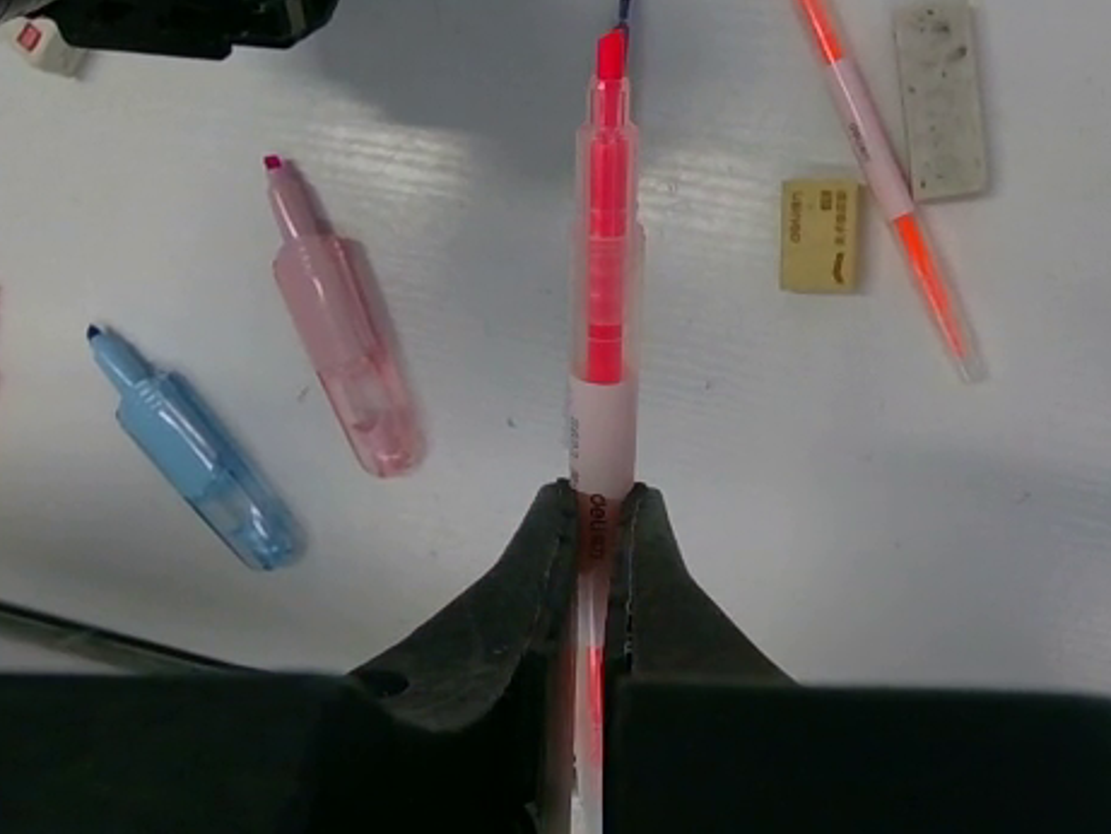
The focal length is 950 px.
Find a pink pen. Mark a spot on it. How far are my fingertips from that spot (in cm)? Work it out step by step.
Where the fingertips would meet: at (603, 510), depth ≈ 14.9 cm
Pink pen: at (321, 285), depth ≈ 31.7 cm
Forward = object depth − fingertip depth = 31.7 − 14.9 = 16.8 cm
Right of the fingertips ≈ -10.1 cm
Down from the fingertips ≈ -5.4 cm
Straight-line distance = √(forward² + right² + down²) = √(16.8² + (-10.1)² + (-5.4)²) = 20.3 cm
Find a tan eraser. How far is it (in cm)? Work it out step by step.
Position in the image: (820, 208)
Opposite edges: (820, 181), (820, 292)
Size in pixels = 292 − 181 = 111 px
True size ≈ 3.2 cm
Distance = focal length × true size / size in pixels = 950 × 3.2 / 111 = 27.4 cm
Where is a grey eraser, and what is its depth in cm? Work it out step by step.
Position in the image: (933, 27)
Opposite edges: (901, 100), (978, 92)
Size in pixels = √((978 − 901)² + (100 − 92)²) = 77 px
True size ≈ 2.1 cm
Distance = focal length × true size / size in pixels = 950 × 2.1 / 77 = 25.9 cm
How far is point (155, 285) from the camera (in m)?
0.345
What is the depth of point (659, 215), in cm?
29.6
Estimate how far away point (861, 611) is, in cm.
29.7
